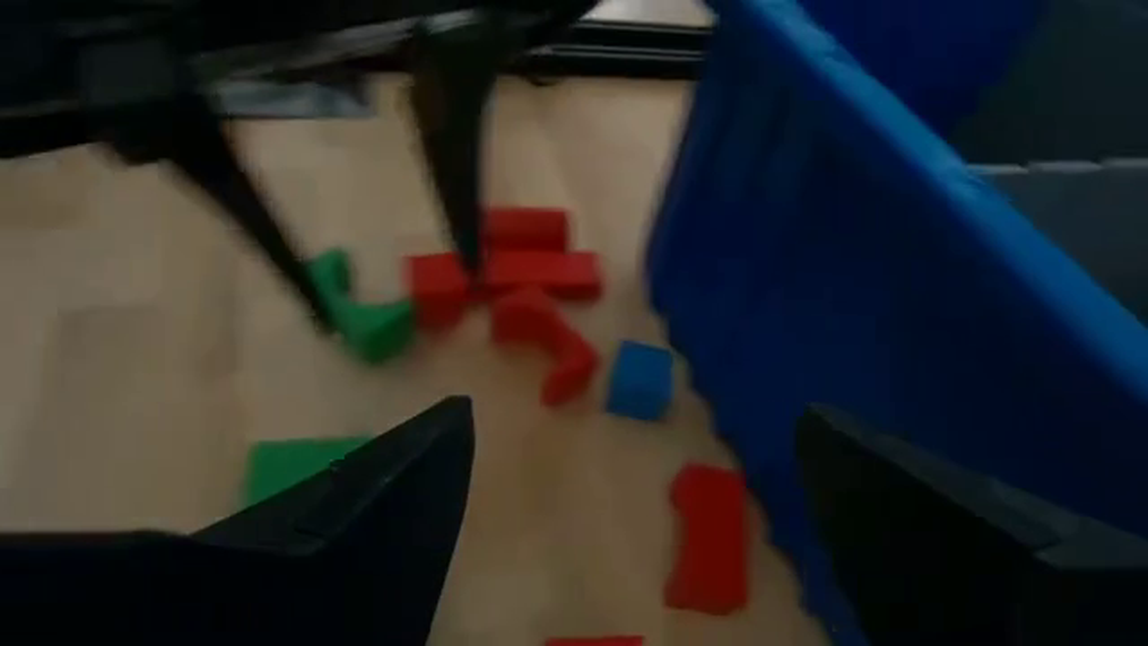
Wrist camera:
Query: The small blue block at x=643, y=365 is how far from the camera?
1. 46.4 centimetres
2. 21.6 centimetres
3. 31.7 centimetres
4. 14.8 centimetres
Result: 3. 31.7 centimetres
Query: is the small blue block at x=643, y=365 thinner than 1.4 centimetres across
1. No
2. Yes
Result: 1. No
